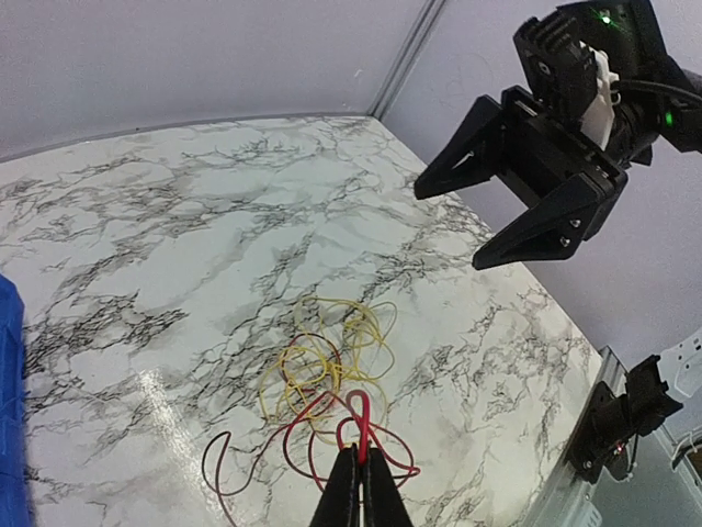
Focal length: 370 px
The spot at pixel 637,260 lies at roughly 53 centimeters from the camera.
A straight line from the spot at pixel 256,440 to the spot at pixel 647,312 would be 68 centimeters long.
In camera coordinates, the spot at pixel 136,246 has a depth of 35 centimeters.
The spot at pixel 256,440 has a depth from the camera of 28 centimeters.
